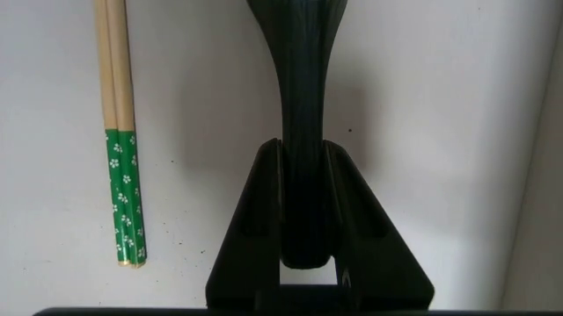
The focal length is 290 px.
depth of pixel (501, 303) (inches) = 6.4
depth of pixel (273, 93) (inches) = 5.8
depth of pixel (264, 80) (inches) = 5.7
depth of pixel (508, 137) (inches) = 6.0
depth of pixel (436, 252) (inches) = 6.7
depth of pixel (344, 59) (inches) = 5.6
